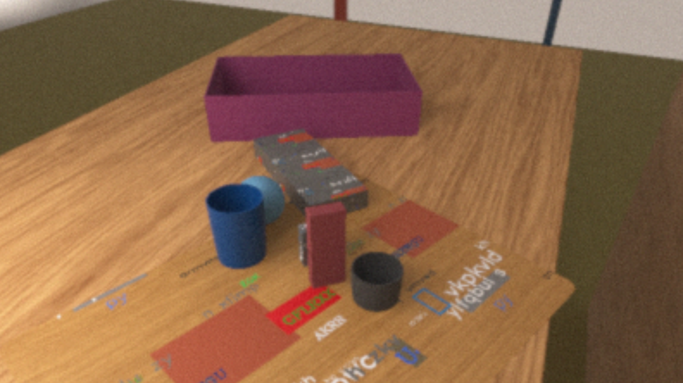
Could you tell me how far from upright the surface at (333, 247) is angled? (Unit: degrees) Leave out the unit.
0
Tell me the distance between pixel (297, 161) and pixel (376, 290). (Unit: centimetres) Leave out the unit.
31.4
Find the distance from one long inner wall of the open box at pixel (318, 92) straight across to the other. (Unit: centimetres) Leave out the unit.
21.0
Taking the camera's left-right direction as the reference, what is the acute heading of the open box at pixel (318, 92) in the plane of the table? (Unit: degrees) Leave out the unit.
5
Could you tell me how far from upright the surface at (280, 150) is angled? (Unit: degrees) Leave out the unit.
90
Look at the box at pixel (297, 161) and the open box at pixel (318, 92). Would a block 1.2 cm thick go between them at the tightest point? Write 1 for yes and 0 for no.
1
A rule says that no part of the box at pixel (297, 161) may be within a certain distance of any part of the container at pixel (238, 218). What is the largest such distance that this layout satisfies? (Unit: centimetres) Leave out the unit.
7.4
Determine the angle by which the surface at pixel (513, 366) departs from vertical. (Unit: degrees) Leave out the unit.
88
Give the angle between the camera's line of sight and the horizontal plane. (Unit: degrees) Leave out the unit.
32
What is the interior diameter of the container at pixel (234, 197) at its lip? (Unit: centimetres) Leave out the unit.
6.4
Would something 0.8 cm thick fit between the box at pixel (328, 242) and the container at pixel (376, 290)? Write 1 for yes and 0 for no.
1
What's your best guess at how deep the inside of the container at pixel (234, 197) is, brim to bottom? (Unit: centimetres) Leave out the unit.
8.3
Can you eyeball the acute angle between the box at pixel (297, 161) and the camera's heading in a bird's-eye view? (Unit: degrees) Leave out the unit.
28
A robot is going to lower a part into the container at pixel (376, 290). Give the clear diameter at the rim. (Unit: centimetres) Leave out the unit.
5.5
